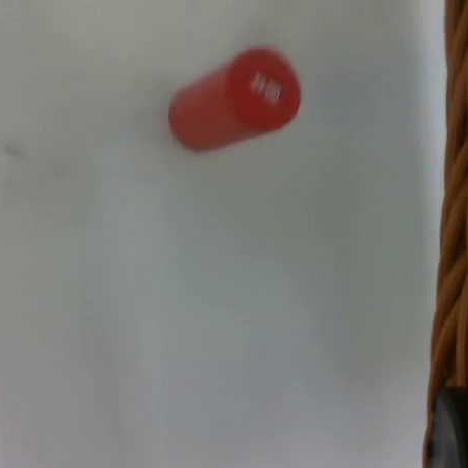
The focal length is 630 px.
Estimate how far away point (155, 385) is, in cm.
25.4
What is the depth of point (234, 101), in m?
0.209
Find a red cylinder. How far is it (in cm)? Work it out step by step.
Location: (248, 98)
Endpoints: (223, 66), (245, 138)
Size in pixels = √((245 − 223)² + (138 − 66)²) = 75 px
Actual size ≈ 2.6 cm
Distance = focal length × actual size / size in pixels = 630 × 2.6 / 75 = 21.8 cm
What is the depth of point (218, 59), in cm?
27.1
